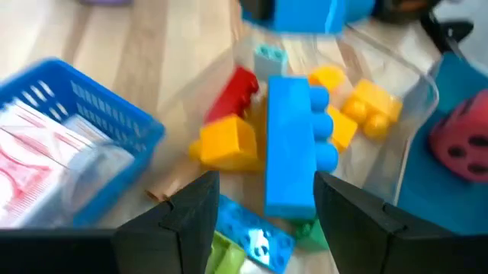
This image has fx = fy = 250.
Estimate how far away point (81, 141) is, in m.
0.167
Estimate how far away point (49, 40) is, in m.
0.275
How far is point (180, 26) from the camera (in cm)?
33.8
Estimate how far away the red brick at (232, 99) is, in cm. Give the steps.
True size ≈ 2.8 cm
Opposite edges: (221, 93), (246, 108)
Size in pixels = √((246 - 221)² + (108 - 93)²) = 29 px
Distance from the camera = focal length × true size / size in pixels = 250 × 2.8 / 29 = 24.1 cm
